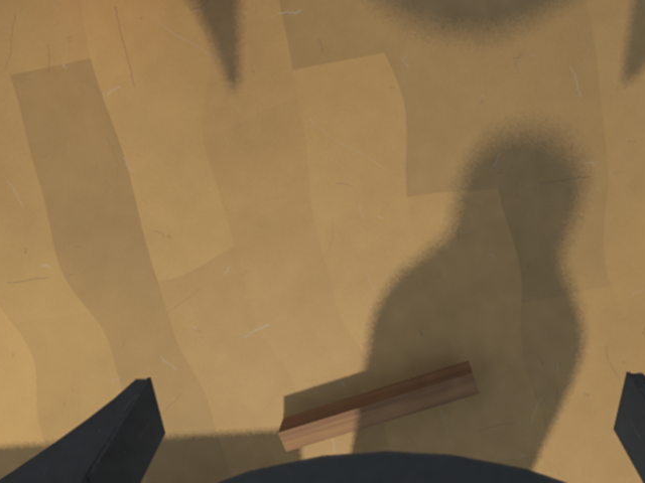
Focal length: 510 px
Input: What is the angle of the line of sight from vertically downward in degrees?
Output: 15
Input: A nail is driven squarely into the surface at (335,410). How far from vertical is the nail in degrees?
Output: 89
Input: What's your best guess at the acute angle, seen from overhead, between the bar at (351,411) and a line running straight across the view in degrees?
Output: 21
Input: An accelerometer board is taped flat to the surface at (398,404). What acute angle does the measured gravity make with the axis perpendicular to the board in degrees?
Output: 0
